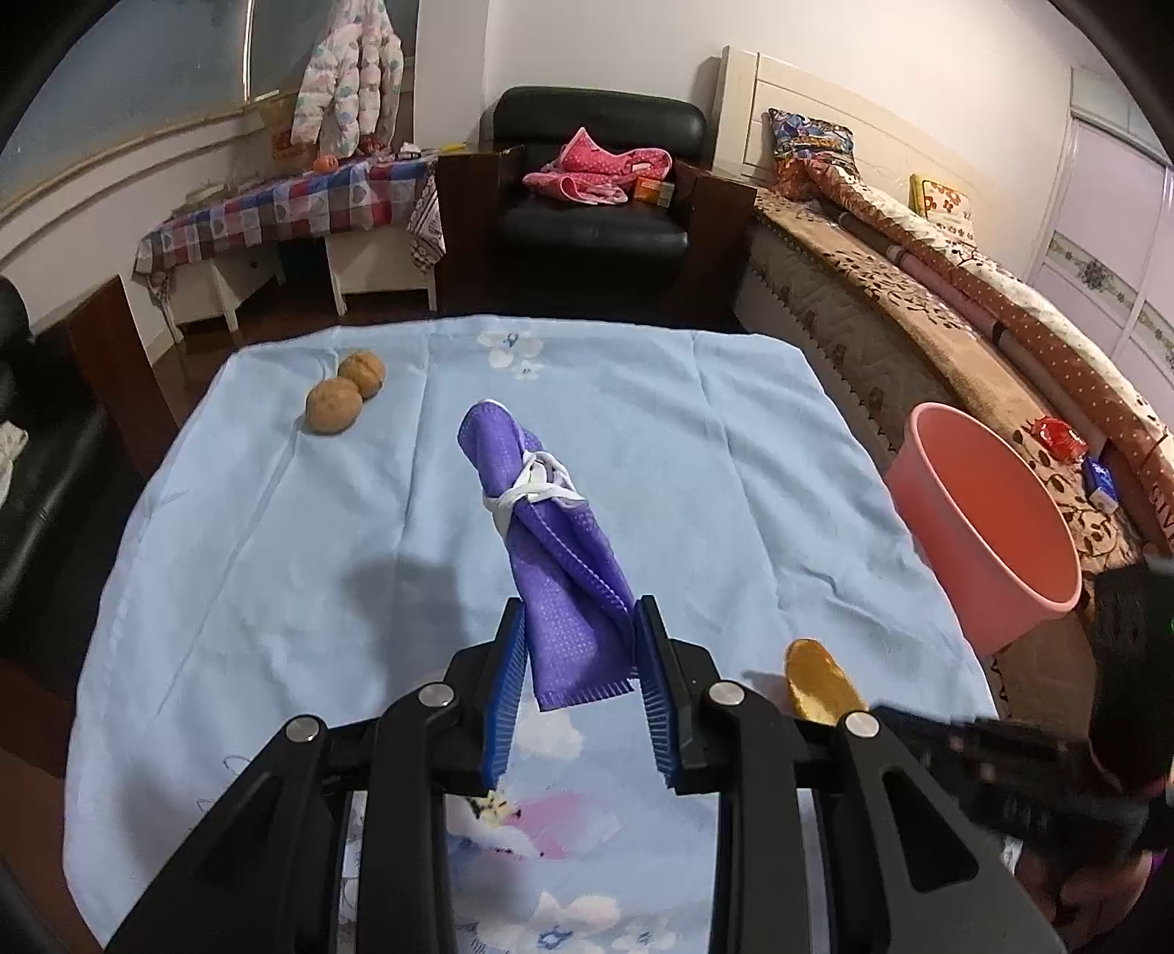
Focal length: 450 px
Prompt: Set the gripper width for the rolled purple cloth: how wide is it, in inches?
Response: 1 inch

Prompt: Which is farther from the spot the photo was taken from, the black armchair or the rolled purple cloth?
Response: That would be the black armchair.

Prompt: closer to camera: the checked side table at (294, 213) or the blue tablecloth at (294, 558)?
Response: Pretty sure it's the blue tablecloth.

